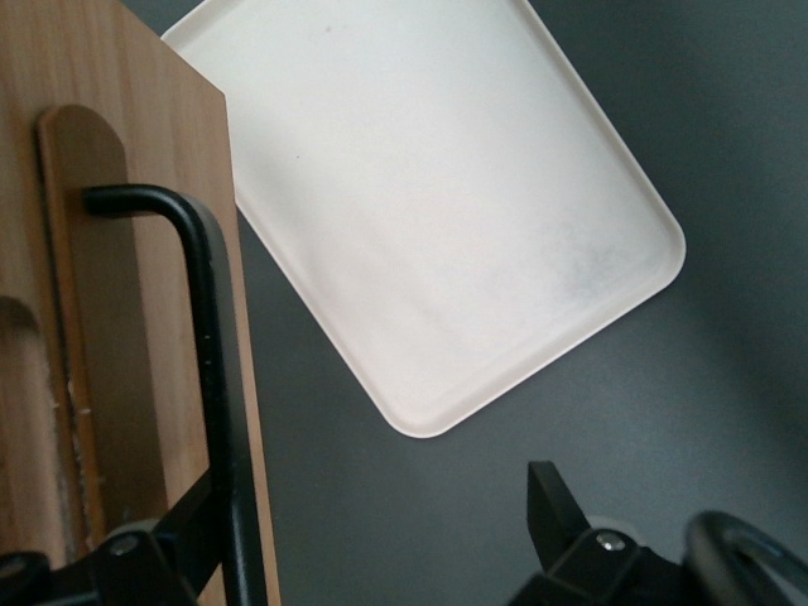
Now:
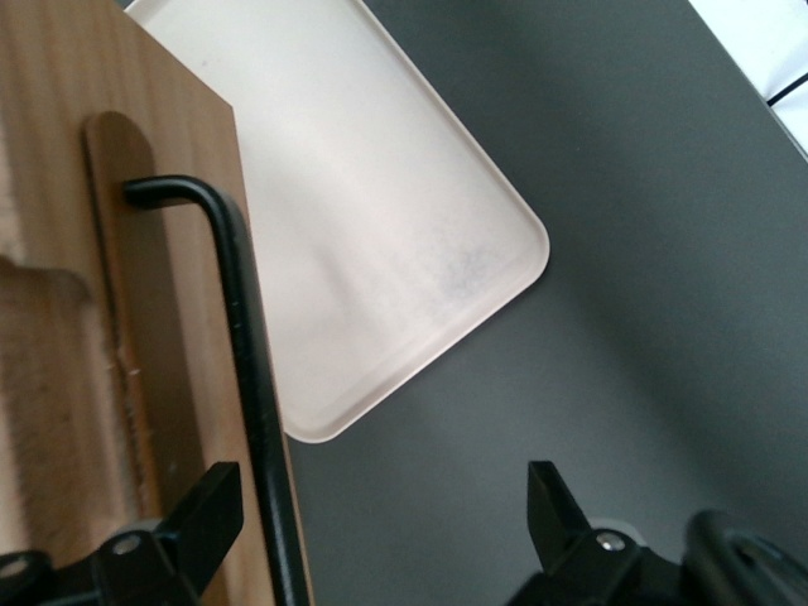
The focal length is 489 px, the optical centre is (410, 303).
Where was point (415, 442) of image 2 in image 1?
[524, 443]
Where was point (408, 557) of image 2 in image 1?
[505, 559]
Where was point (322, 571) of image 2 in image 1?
[414, 569]
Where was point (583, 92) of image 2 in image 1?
[735, 90]
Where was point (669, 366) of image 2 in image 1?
[795, 382]
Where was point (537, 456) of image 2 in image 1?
[648, 464]
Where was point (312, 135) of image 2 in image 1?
[440, 115]
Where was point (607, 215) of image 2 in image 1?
[747, 221]
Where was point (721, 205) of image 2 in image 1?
out of view
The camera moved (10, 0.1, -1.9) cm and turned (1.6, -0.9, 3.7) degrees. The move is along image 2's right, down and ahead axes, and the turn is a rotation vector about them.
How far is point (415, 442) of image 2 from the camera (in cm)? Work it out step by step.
Match in image 1: (524, 443)
Lens distortion: small
With the camera's turn undone = (524, 443) rotated by (-1.6, 0.9, -3.7) degrees = (542, 450)
Disparity in x = 542 − 415 = 127 px
Pixels from centre = 542 − 410 = 132 px
Depth = (focal length × move right − pixels from centre × move ahead) / disparity = (489 × 10 − 132 × (-1.9)) / 127 = (4890 − (-250.8)) / 127 = 5140.8 / 127 = 40.5 cm
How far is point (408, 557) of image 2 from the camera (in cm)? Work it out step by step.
Match in image 1: (505, 559)
Lens distortion: small
With the camera's turn undone = (505, 559) rotated by (-1.6, 0.9, -3.7) degrees = (532, 570)
Disparity in x = 532 − 408 = 124 px
Pixels from centre = 532 − 410 = 122 px
Depth = (focal length × move right − pixels from centre × move ahead) / disparity = (489 × 10 − 122 × (-1.9)) / 124 = (4890 − (-231.8)) / 124 = 5121.8 / 124 = 41.3 cm
